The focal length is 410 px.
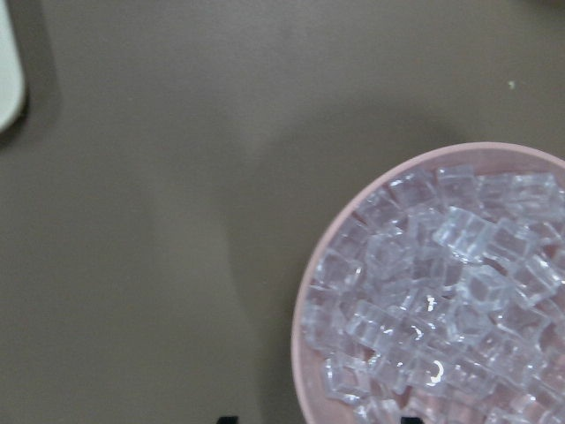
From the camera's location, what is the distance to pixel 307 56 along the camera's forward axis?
0.958ft

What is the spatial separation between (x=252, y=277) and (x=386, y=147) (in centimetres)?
13.7

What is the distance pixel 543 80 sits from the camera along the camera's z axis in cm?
31.5

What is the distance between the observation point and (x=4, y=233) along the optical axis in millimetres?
272

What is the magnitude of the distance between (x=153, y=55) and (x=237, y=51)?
0.188ft

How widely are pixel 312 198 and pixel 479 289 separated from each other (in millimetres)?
125

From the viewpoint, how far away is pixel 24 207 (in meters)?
0.273

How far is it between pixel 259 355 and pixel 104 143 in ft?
0.606

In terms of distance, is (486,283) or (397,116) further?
(397,116)

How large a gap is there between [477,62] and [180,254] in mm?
262

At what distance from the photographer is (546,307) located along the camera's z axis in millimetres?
252

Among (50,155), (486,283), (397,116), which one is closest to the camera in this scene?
(486,283)

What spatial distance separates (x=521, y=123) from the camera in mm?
315

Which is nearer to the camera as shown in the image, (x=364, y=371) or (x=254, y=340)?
(x=364, y=371)

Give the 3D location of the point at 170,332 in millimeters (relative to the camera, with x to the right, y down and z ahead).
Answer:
(-80, 86, 289)

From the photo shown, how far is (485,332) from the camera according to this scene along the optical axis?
257 mm

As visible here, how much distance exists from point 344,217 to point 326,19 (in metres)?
0.165

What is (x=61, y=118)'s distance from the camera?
0.896 feet

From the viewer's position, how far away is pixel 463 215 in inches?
9.62

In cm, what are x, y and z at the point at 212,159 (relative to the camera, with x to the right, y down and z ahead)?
(-5.0, -3.6, 28.7)

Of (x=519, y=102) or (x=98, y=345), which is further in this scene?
(x=519, y=102)

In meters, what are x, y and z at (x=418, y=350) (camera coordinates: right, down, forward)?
(0.086, 0.089, 0.260)

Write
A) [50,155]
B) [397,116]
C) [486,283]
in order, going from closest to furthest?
1. [486,283]
2. [50,155]
3. [397,116]
